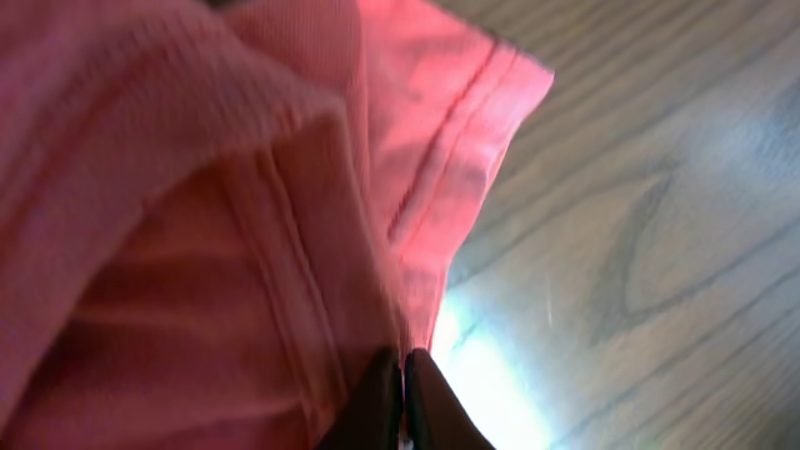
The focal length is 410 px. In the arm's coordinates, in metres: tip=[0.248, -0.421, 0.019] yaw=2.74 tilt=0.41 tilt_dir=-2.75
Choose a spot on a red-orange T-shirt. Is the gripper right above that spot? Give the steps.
Red-orange T-shirt: pixel (189, 250)
Where the gripper would land: (380, 336)
Gap right in the picture: about -0.045 m
Gap up in the picture: about 0.027 m
Picture right, in the arm's axes = (cos(yaw), sin(yaw)) = (cos(2.74), sin(2.74)) = (-0.920, 0.391)
Picture up, in the arm's axes = (-sin(yaw), cos(yaw)) = (-0.391, -0.920)
Move = gap right * picture right + gap up * picture up = -0.045 * (-0.920, 0.391) + 0.027 * (-0.391, -0.920) = (0.031, -0.042) m
Goal = tip + move = (0.248, -0.421) + (0.031, -0.042) = (0.279, -0.463) m
Length of the move = sqrt(0.031^2 + (-0.042)^2) = 0.052 m
Lined up (within 0.02 m)? 0.052 >= 0.02, so no
